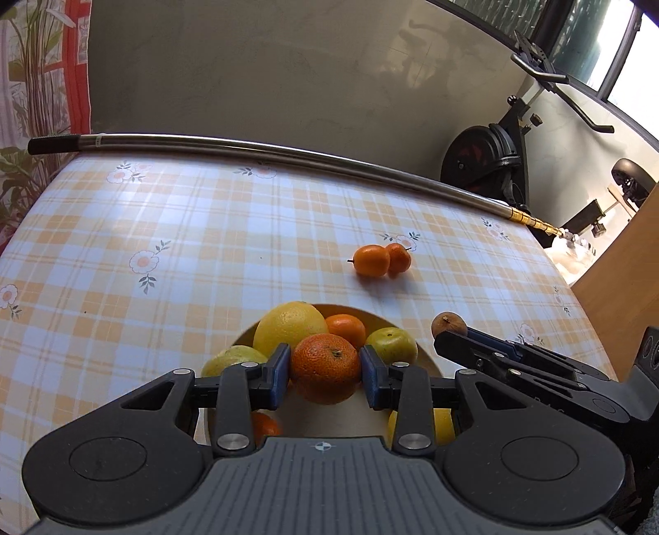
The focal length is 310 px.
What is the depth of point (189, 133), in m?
1.277
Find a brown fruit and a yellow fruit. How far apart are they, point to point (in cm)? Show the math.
Brown fruit: at (325, 366), depth ≈ 12.8 cm
Yellow fruit: at (237, 353), depth ≈ 17.4 cm
Difference in the image plane ≈ 5.3 cm
Depth difference = 17.4 - 12.8 = 4.6 cm
Distance = √(difference in the image plane² + depth difference²) = √(5.3² + 4.6²) = 7.0 cm
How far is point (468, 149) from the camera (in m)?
1.256
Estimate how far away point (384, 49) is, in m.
1.077
